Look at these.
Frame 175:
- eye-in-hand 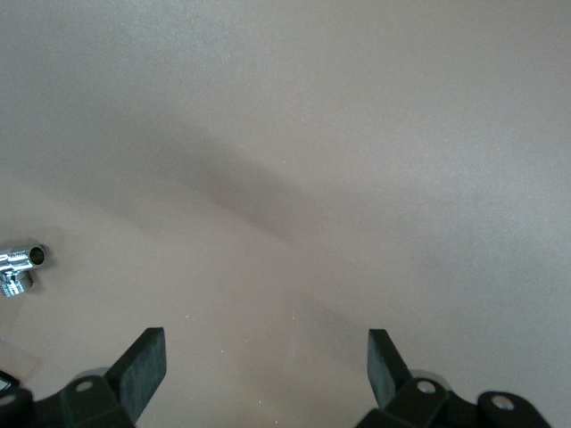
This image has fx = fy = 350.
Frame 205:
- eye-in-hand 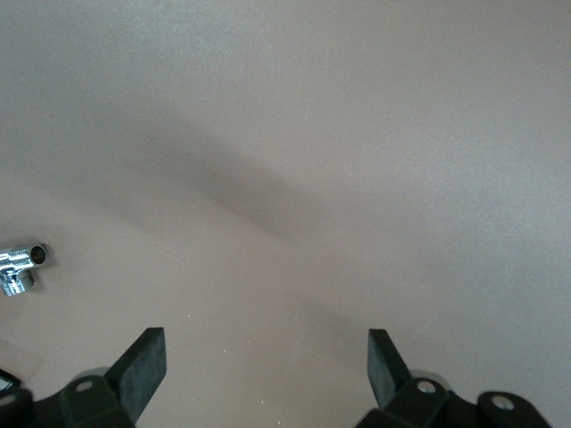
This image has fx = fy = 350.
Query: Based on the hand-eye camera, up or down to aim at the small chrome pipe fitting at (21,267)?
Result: up
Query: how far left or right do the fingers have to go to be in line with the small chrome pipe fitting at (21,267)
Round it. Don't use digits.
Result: left nineteen centimetres
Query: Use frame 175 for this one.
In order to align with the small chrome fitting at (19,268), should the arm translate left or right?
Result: left
